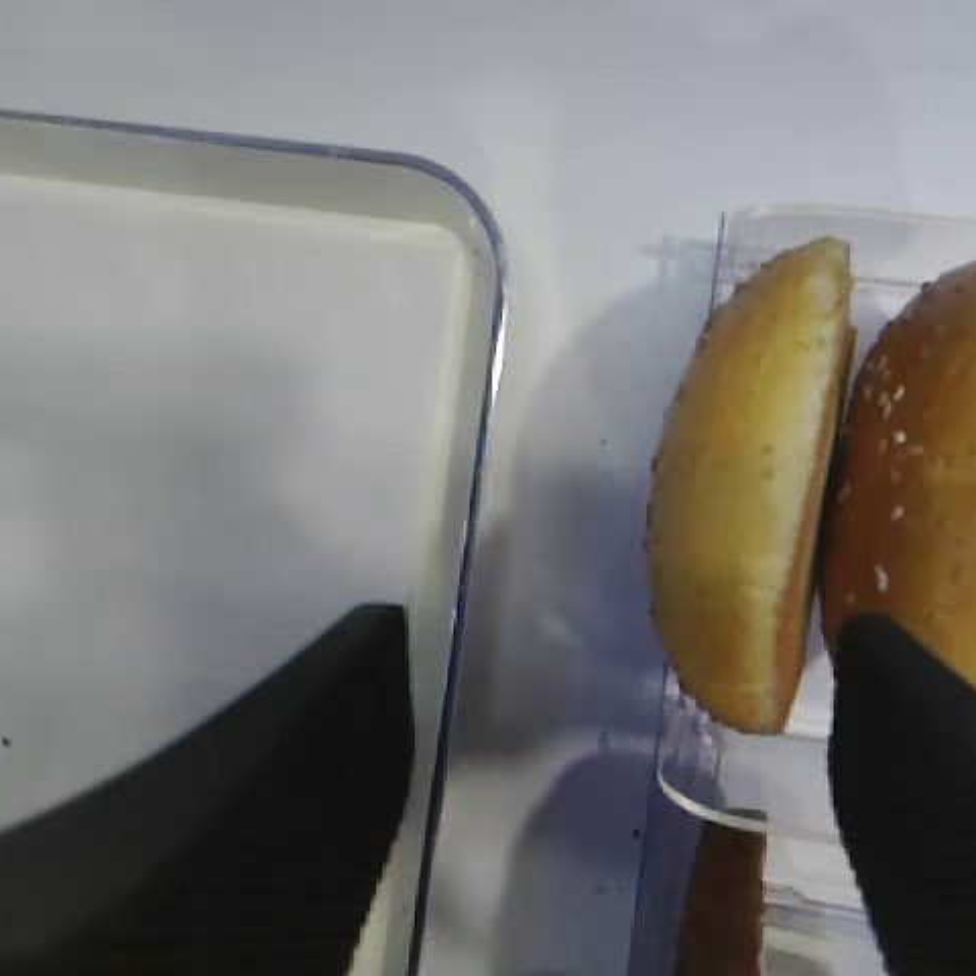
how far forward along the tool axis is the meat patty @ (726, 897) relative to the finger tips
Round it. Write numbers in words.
three centimetres
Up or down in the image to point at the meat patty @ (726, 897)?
down
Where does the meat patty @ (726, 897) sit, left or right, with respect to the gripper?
right
